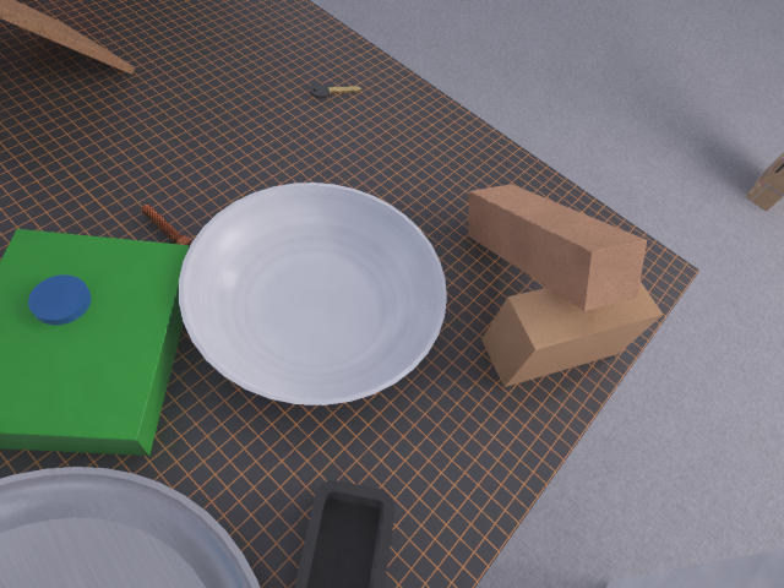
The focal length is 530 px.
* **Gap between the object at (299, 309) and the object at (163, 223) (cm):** 2.7
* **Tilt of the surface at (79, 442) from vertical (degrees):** 1
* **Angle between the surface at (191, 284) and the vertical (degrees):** 32
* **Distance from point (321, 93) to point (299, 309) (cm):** 25.5
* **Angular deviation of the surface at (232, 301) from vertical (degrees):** 61
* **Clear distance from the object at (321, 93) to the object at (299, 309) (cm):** 15.7
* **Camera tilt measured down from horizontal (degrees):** 56
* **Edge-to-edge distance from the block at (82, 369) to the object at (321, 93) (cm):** 23.4
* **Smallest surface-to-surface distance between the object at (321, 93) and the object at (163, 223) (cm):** 20.5
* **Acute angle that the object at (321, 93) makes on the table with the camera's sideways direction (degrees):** 15
